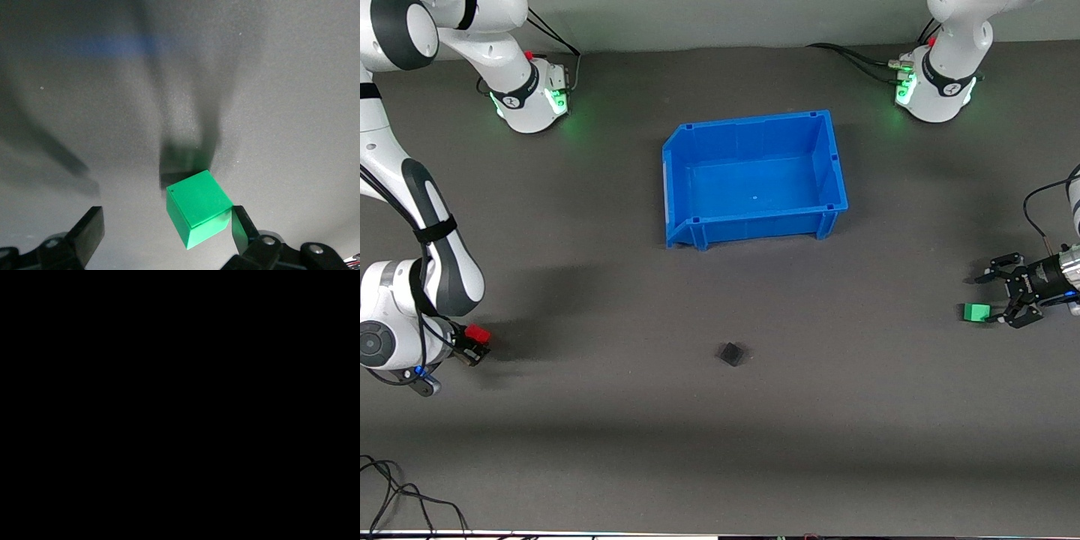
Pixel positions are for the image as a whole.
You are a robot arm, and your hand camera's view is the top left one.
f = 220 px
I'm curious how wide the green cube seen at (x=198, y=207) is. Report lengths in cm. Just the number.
4.4
